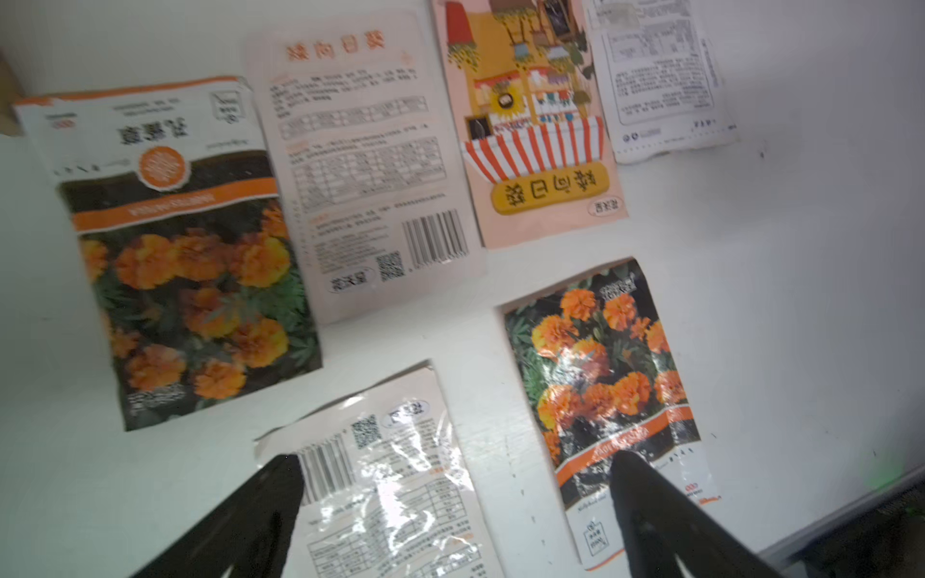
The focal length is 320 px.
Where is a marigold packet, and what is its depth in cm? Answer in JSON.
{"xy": [155, 159], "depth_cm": 18.7}
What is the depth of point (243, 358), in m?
0.190
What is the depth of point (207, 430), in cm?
18.7
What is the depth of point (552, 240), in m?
0.228
